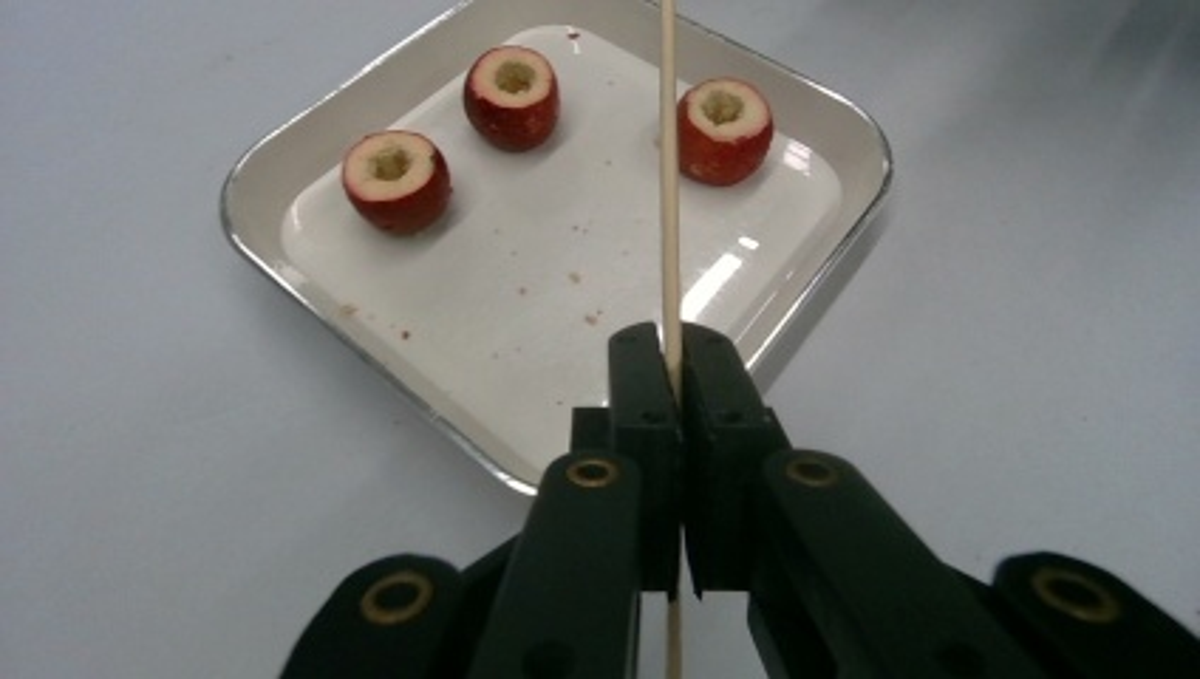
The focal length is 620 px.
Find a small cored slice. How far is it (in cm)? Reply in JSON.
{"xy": [394, 165], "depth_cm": 17.8}
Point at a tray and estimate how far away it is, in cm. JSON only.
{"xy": [482, 306], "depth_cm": 17.0}
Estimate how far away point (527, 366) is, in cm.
16.1
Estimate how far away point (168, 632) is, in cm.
13.5
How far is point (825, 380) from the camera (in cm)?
16.3
